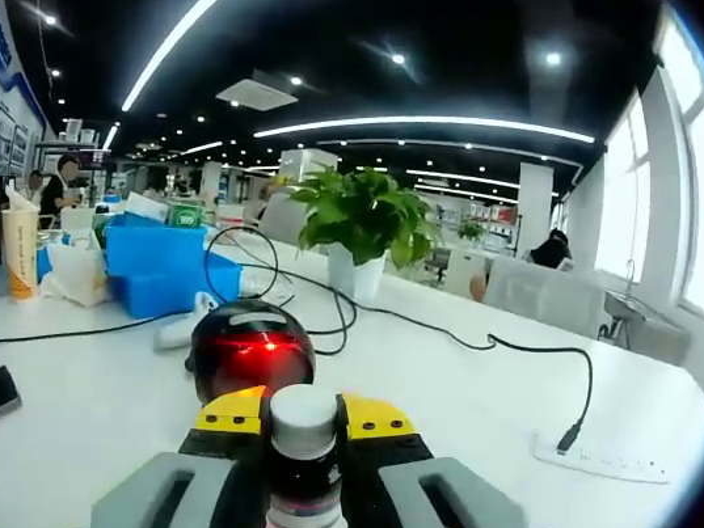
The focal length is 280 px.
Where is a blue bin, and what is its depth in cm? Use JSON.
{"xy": [140, 246], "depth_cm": 35.4}
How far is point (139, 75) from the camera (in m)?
2.76
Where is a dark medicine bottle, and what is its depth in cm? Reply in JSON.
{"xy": [304, 476], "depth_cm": 9.4}
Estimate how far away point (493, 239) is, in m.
4.10
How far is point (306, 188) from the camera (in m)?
0.61
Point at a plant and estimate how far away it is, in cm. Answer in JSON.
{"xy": [359, 210], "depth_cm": 55.9}
